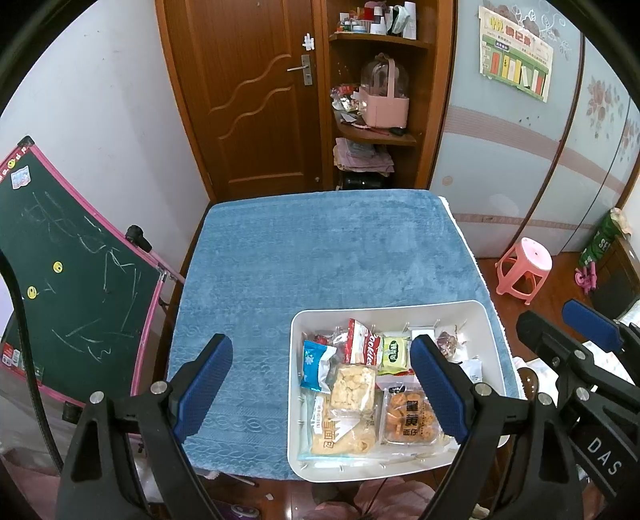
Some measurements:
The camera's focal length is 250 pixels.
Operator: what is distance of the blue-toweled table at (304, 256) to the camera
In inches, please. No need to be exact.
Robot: 21
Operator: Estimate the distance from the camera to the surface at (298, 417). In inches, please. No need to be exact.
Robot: 12
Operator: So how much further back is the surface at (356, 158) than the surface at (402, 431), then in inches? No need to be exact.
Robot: 34
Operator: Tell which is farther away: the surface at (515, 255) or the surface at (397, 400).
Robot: surface at (515, 255)
